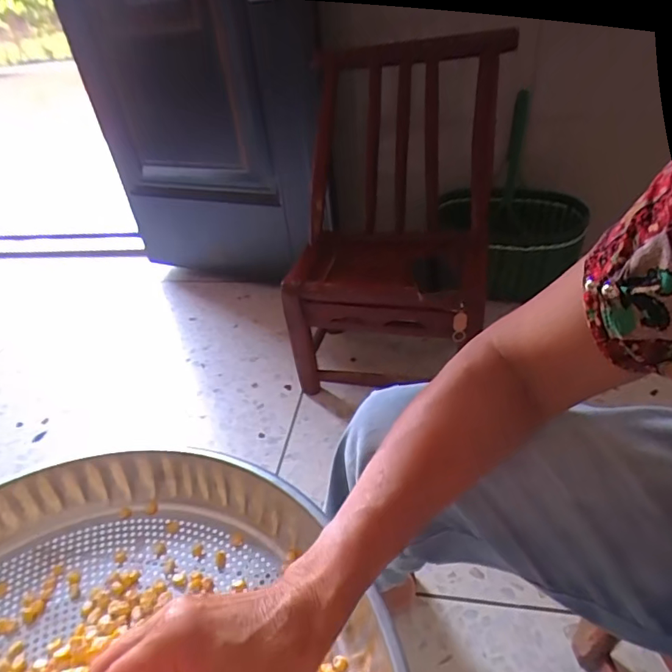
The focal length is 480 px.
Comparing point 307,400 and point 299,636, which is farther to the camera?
point 307,400

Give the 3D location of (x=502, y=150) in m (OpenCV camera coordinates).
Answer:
(0.407, -0.453, 1.179)

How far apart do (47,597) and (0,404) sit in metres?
0.975

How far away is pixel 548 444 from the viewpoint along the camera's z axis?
39.6 centimetres

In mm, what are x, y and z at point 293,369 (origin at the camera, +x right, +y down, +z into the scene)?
(-107, 83, 1203)

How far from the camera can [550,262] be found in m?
1.212

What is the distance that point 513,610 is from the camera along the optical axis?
70.8 cm

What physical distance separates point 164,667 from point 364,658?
0.187 m

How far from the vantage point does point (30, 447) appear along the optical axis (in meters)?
1.078

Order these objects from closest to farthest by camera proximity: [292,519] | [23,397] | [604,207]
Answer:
[292,519] → [23,397] → [604,207]

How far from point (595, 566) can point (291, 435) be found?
27.86 inches

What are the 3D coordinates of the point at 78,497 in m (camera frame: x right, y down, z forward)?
(-0.260, 0.163, 0.487)

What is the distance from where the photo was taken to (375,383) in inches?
41.73

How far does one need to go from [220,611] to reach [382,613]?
0.139m

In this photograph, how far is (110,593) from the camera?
428 millimetres

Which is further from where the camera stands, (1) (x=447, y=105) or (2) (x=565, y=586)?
(1) (x=447, y=105)

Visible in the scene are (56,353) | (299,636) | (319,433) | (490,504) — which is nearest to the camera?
(299,636)

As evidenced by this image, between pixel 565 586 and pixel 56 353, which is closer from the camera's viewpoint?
pixel 565 586

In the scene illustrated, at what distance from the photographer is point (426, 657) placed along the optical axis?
2.209 ft

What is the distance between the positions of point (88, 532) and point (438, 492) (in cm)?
36.5

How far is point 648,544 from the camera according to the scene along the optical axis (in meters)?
0.362

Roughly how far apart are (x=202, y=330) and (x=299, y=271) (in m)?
0.518

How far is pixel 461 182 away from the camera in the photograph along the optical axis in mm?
1330
